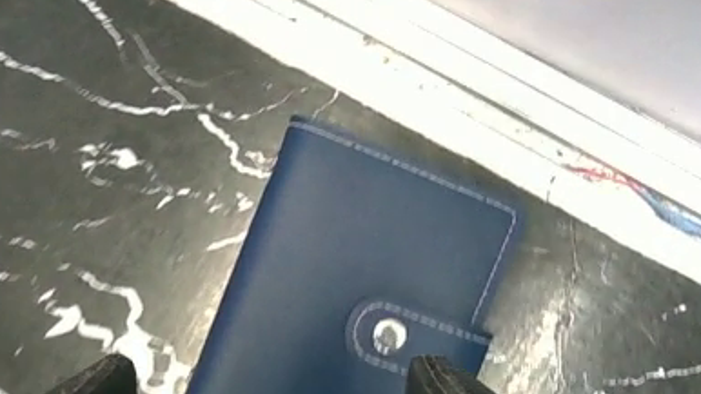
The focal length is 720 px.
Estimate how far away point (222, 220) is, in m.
0.23
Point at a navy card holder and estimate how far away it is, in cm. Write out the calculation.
Position in the image: (373, 258)
Endpoints: (232, 271), (479, 368)
Size in pixels = √((479 - 232)² + (368 - 271)²) = 265 px
Actual size ≈ 8.0 cm
Distance = focal length · actual size / size in pixels = 720 · 8.0 / 265 = 21.7 cm
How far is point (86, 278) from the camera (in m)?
0.23
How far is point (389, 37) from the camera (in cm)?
22.9
